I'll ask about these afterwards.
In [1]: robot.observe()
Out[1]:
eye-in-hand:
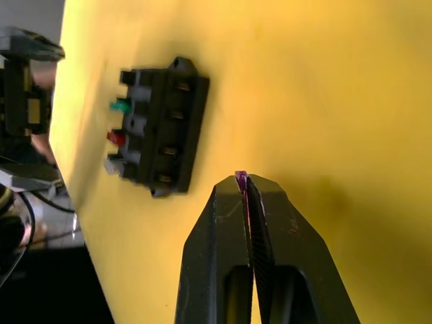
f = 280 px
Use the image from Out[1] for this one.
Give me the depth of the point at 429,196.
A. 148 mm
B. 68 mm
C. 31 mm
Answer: B. 68 mm
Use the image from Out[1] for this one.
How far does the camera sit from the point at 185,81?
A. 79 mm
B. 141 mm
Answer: B. 141 mm
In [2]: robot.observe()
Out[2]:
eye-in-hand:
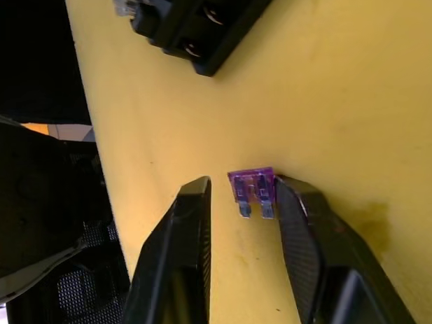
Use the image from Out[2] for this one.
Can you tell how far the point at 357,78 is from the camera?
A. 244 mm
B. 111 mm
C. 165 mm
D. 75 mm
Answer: D. 75 mm
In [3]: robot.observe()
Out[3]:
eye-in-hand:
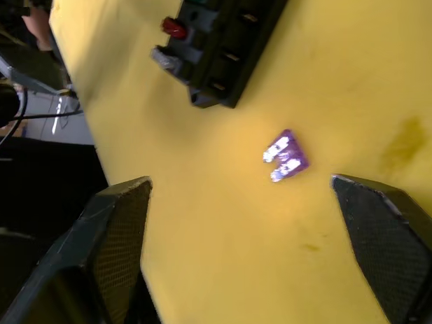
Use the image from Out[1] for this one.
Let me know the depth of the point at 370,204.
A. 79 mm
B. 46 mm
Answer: A. 79 mm
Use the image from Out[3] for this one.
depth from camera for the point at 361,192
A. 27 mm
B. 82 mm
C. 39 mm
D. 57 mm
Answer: B. 82 mm
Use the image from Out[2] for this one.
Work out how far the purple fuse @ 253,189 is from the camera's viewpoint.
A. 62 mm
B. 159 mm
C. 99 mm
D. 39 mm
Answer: C. 99 mm
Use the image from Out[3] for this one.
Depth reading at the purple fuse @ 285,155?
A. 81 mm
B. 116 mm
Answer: B. 116 mm
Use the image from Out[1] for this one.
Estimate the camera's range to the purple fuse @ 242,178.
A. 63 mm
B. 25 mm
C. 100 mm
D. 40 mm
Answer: C. 100 mm
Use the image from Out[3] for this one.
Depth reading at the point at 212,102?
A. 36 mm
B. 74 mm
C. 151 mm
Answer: C. 151 mm
